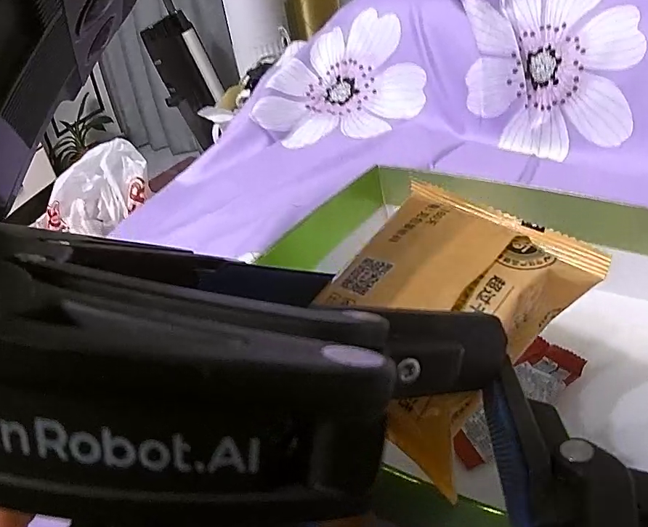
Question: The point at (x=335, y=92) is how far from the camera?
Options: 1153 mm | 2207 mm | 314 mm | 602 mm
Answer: 602 mm

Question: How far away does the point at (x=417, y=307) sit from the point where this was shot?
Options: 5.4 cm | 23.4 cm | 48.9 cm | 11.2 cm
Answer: 11.2 cm

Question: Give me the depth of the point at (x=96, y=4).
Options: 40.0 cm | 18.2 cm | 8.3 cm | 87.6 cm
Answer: 8.3 cm

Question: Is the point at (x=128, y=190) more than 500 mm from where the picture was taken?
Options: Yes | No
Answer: Yes

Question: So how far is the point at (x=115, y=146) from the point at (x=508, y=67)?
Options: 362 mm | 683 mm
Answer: 683 mm

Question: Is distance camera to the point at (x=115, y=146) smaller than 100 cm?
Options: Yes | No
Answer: Yes

